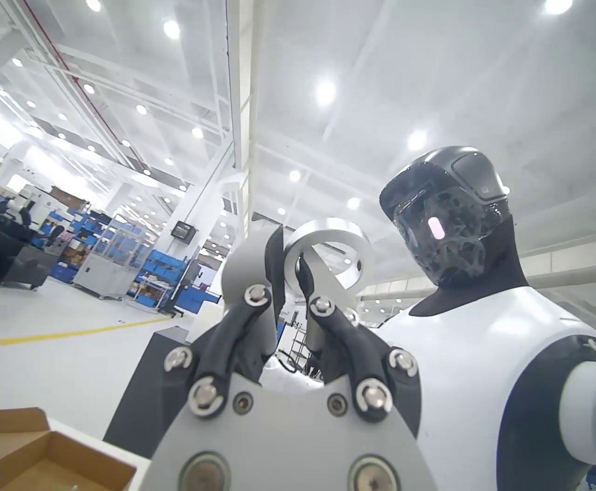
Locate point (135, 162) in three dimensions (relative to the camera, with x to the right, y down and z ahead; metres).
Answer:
(-4.726, -2.632, 6.570)

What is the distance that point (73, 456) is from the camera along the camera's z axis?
16.83 inches

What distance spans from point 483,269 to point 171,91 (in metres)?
5.449

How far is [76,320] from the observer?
3.230m

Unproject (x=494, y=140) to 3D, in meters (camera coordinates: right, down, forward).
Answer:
(3.198, -1.695, 3.269)

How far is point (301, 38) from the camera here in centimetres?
297.2

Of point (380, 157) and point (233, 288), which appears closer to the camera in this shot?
point (233, 288)

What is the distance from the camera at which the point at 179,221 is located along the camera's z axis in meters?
5.689

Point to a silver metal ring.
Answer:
(347, 242)

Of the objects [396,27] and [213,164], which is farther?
[213,164]

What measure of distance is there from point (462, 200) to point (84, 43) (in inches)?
255.51

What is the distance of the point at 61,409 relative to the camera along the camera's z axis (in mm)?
1472

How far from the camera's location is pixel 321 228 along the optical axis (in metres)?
0.125

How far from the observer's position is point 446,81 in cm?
286.0

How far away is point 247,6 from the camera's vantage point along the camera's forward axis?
2664 millimetres

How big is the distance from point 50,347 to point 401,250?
23.474 feet

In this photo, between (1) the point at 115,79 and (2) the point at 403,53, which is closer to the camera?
(2) the point at 403,53

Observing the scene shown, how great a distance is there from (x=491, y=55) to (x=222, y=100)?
409.7 centimetres
